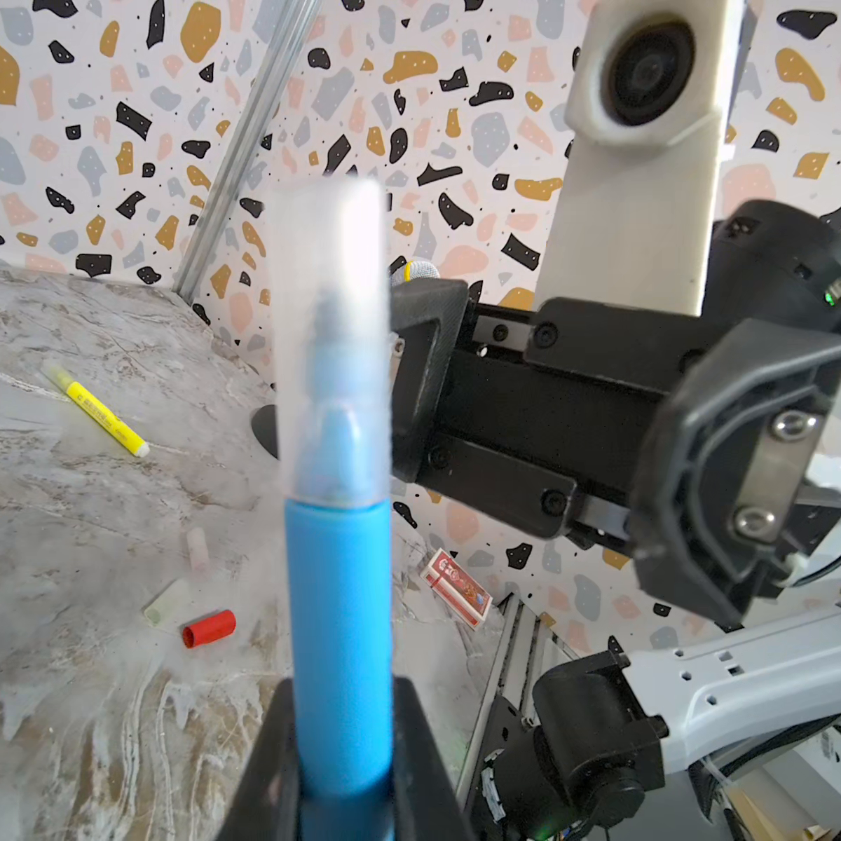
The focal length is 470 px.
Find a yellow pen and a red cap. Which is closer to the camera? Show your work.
Yellow pen: at (59, 375), depth ~ 47.8 cm
Red cap: at (204, 632), depth ~ 35.2 cm
Depths: 35.2 < 47.8
Closer: red cap
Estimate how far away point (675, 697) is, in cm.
32.8
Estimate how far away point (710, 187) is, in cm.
12.4
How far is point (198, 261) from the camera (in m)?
0.810
